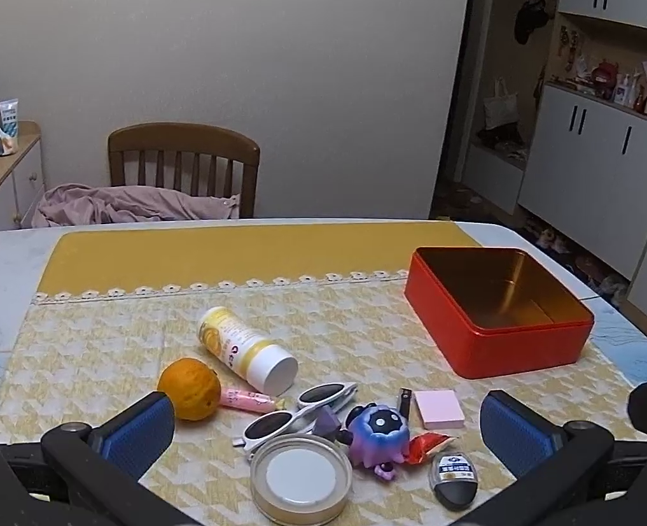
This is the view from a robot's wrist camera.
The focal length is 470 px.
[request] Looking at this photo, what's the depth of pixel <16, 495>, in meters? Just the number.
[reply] 0.06
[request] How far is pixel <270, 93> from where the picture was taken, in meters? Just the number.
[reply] 1.33
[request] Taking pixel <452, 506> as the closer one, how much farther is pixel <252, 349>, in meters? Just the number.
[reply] 0.09
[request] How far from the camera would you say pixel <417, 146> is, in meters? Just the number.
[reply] 1.57
